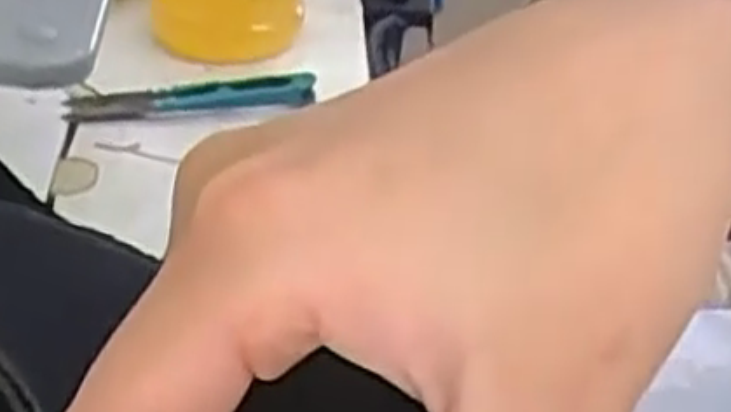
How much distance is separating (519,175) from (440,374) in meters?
0.029

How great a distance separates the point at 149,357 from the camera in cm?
16.4

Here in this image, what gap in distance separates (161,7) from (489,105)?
358 mm

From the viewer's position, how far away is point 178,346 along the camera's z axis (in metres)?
0.161

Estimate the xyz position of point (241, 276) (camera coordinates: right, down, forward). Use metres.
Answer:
(-0.016, 0.009, 0.157)

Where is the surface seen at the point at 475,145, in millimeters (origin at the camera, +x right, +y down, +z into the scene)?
(15, -8, 167)

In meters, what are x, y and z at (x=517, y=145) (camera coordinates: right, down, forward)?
(0.020, -0.008, 0.169)

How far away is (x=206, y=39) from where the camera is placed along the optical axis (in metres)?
0.519

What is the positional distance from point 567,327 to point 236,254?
4.5cm

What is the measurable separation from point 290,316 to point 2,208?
0.419ft

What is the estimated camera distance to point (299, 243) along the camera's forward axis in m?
0.159

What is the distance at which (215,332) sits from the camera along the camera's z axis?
6.22 inches

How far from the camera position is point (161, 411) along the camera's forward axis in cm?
16.1

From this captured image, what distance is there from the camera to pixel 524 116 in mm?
172

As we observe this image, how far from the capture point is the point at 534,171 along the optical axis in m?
0.169

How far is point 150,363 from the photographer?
163 mm
